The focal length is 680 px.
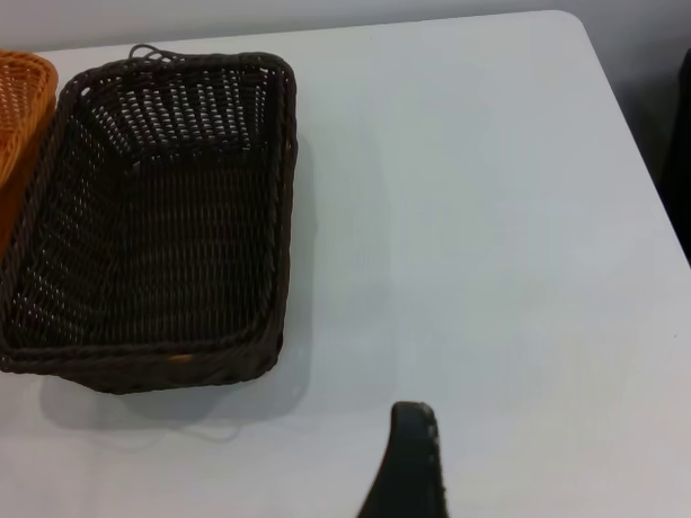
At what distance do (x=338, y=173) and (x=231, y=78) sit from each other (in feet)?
0.388

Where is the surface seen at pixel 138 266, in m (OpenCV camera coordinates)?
(-0.164, 0.006, 0.543)

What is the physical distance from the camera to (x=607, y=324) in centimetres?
49.1

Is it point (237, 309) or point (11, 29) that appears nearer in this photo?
point (237, 309)

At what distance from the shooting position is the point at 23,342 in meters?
0.440

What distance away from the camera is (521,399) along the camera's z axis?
46.0 centimetres

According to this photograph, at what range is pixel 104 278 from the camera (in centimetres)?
53.6

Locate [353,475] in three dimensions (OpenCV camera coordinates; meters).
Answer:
(0.005, 0.138, 0.435)

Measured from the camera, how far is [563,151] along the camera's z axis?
587 mm

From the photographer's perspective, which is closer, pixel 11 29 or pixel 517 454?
pixel 517 454

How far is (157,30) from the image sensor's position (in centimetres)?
74.4

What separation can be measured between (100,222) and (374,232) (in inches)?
8.75

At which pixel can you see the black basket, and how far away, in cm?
[154, 211], 57.7 cm

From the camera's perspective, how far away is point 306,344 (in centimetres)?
48.9

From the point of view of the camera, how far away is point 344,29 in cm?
70.2

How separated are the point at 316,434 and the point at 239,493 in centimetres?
6.0

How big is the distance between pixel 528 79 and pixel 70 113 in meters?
0.401
